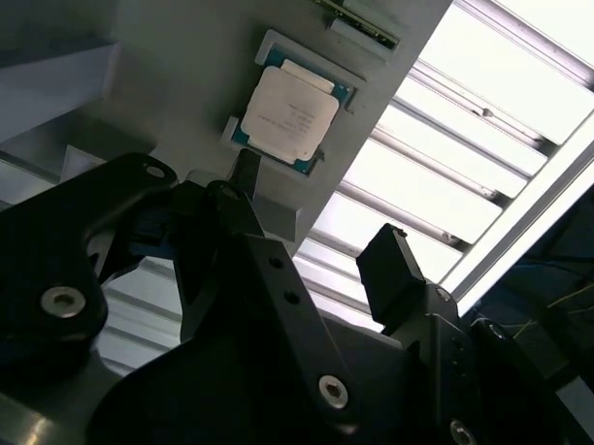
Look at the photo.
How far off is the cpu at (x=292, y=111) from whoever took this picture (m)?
0.200 meters or so.
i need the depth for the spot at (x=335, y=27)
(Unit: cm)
The camera is 17.3 centimeters from the spot at (x=335, y=27).
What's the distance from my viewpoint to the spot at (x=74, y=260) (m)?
That's 0.067 meters.
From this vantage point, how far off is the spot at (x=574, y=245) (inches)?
The spot at (x=574, y=245) sits about 47.0 inches away.
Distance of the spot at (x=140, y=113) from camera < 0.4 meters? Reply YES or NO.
YES
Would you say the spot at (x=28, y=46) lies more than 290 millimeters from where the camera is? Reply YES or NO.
NO
